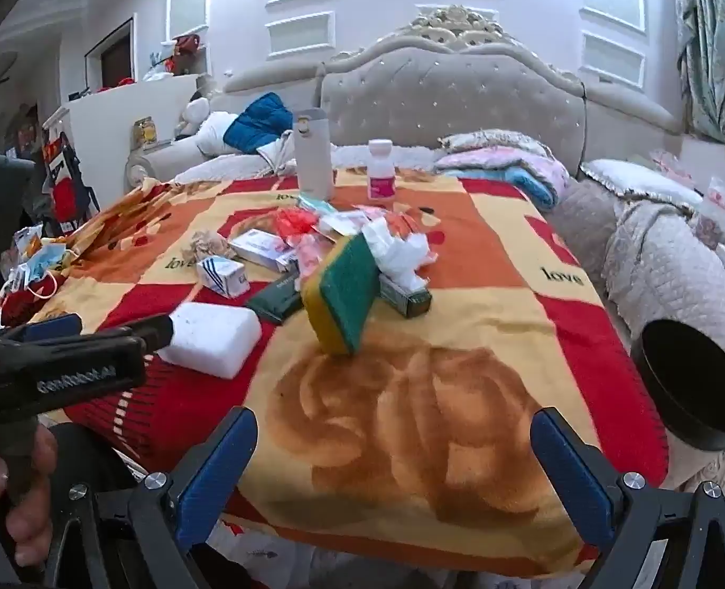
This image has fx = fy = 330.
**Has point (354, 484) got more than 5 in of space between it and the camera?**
yes

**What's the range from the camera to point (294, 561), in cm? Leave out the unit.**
45

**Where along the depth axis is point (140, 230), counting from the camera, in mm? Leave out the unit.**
542

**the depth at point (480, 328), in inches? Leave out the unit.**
11

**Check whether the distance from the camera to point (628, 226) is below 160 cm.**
yes

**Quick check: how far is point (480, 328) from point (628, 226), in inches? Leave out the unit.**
46

